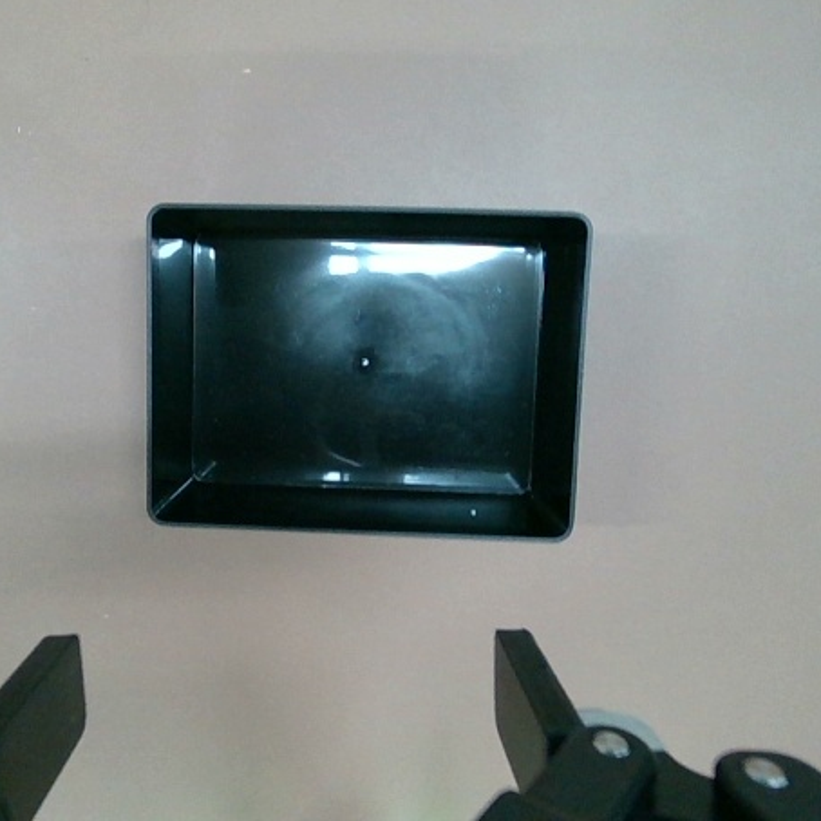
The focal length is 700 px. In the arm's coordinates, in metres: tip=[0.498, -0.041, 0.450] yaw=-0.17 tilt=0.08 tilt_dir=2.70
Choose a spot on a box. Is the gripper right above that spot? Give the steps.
Box: pixel (366, 377)
Where the gripper would land: (359, 409)
Offset right in the image ≈ 0.006 m
Offset up in the image ≈ 0.028 m
Image right, in the arm's axes = (cos(yaw), sin(yaw)) = (cos(-0.17), sin(-0.17)) = (0.986, -0.169)
Image up, in the arm's axes = (-sin(yaw), cos(yaw)) = (0.169, 0.986)
Move = offset right × image right + offset up × image up = 0.006 × (0.986, -0.169) + 0.028 × (0.169, 0.986) = (0.011, 0.027) m
Goal = tip + move = (0.498, -0.041) + (0.011, 0.027) = (0.509, -0.014) m
Distance to move = √(0.011² + 0.027²) = 0.029 m
Lined up (within 0.02 m)? 0.029 ≥ 0.02, so no
